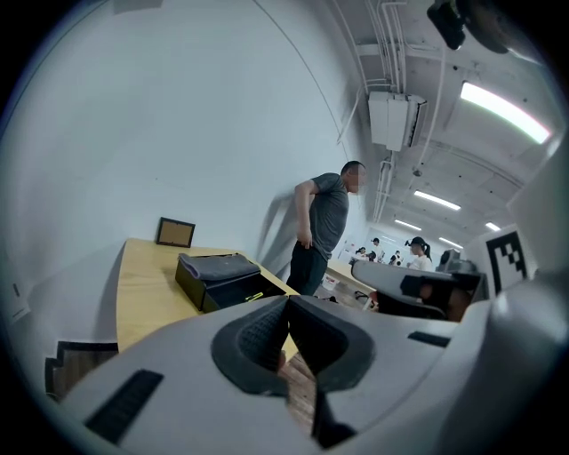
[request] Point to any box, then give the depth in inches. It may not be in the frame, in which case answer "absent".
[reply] (192,288), 10.9 inches
